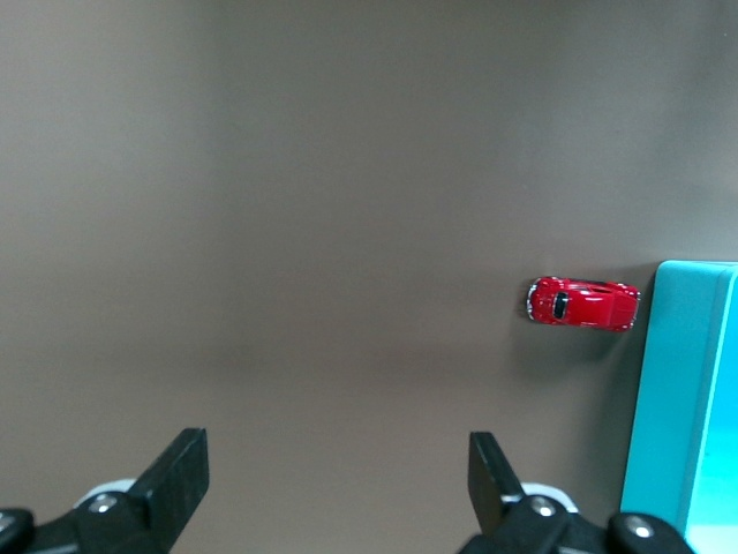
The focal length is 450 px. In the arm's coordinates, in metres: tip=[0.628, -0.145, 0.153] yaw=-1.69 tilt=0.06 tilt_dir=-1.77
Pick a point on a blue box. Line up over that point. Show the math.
Blue box: at (695, 418)
Going straight down, the gripper lands at: (340, 322)
Offset right in the image ≈ 0.252 m
Offset up in the image ≈ -0.061 m
Image right, in the arm's axes = (cos(yaw), sin(yaw)) = (cos(-1.69), sin(-1.69)) = (-0.119, -0.993)
Image up, in the arm's axes = (-sin(yaw), cos(yaw)) = (0.993, -0.119)
Move = offset right * image right + offset up * image up = 0.252 * (-0.119, -0.993) + (-0.061) * (0.993, -0.119) = (-0.091, -0.243) m
Goal = tip + move = (0.628, -0.145) + (-0.091, -0.243) = (0.537, -0.388) m
Length of the move = sqrt((-0.091)^2 + (-0.243)^2) = 0.259 m
Lined up before the move (within 0.02 m)? 0.259 >= 0.02, so no
